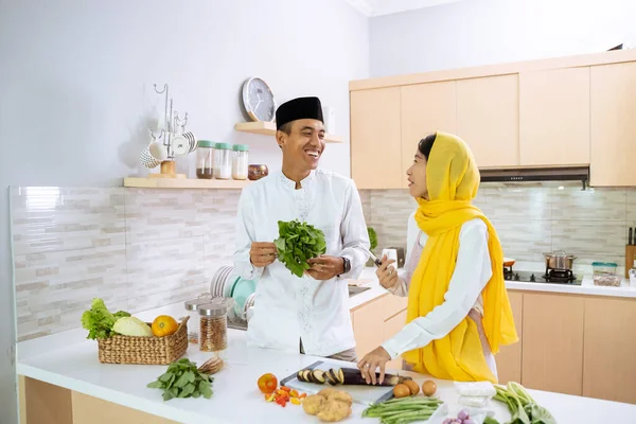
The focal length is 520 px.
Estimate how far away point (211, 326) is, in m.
2.020
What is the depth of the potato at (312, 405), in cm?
141.5
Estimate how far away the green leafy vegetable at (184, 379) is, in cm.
160.4
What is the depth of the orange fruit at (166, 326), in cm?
192.7
